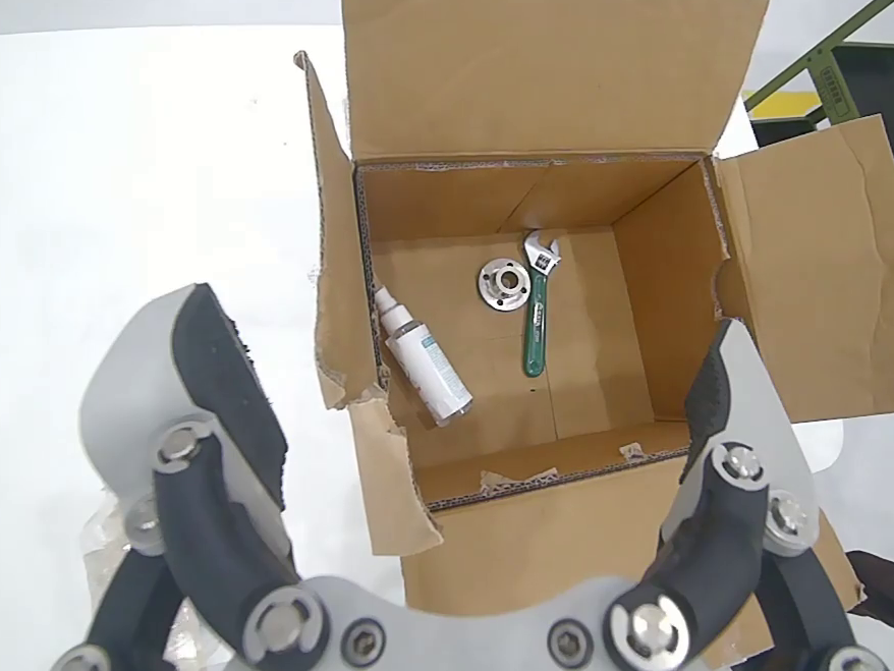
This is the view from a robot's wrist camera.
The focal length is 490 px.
closest between the green-handled adjustable wrench and the bottle:
The bottle.
the round metal flange at <505, 283> physical width:
4.6 cm.
